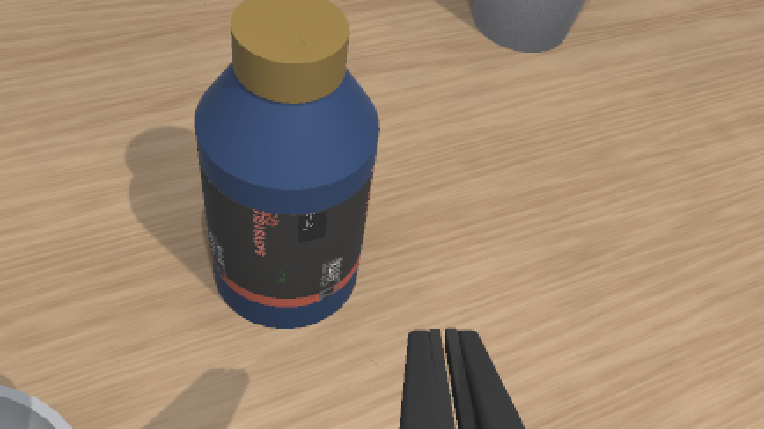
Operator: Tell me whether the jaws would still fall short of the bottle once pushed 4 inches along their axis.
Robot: No.
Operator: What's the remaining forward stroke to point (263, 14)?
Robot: 2.9 inches.
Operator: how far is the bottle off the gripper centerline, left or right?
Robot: Left by 1.5 inches.
